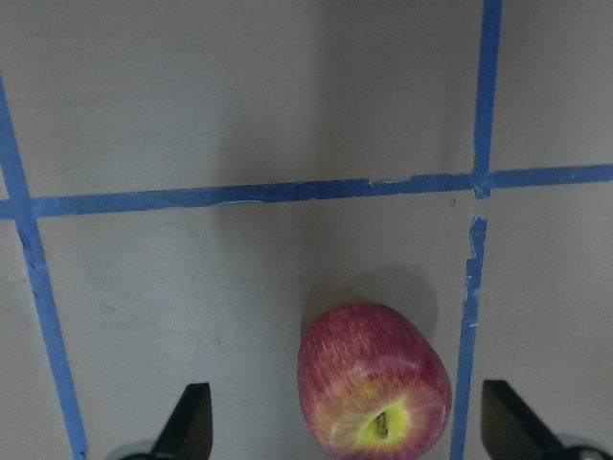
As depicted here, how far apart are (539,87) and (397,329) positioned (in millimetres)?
146

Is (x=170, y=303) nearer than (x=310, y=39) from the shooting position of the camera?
No

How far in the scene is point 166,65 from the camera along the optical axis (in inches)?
8.20

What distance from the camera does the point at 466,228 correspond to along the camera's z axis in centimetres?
25.3

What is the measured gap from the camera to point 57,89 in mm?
206

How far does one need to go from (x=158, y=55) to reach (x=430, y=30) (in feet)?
0.429

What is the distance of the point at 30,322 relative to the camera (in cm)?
24.0

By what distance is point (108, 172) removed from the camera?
220 millimetres

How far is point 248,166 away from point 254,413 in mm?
155

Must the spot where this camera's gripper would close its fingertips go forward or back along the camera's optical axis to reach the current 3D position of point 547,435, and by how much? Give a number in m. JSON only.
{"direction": "back", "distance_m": 0.049}

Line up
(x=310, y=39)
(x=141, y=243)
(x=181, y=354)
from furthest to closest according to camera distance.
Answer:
(x=181, y=354)
(x=141, y=243)
(x=310, y=39)

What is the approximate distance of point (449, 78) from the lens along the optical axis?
225 mm

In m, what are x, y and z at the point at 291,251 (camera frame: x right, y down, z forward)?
(-0.010, 0.011, 0.245)

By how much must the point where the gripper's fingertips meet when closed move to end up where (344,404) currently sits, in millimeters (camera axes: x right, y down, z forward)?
(3, 21, 40)

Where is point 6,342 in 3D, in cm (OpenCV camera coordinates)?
(-16.6, 6.1, 24.2)

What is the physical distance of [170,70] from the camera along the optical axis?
0.687ft

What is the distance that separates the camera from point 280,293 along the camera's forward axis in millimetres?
252

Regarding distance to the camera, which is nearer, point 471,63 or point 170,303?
point 471,63

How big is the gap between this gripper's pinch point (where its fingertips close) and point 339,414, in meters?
0.049

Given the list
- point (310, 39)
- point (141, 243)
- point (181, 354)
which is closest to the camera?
point (310, 39)

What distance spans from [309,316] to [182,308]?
72 mm

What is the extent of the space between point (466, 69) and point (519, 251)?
0.110 meters

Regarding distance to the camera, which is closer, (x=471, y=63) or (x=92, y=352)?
(x=471, y=63)

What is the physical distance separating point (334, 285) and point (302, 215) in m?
0.046

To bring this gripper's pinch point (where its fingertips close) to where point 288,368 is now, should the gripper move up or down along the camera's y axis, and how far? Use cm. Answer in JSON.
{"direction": "down", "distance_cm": 2.5}

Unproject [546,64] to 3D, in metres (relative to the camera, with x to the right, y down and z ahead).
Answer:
(0.123, -0.086, 0.229)

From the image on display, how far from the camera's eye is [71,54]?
7.96 inches
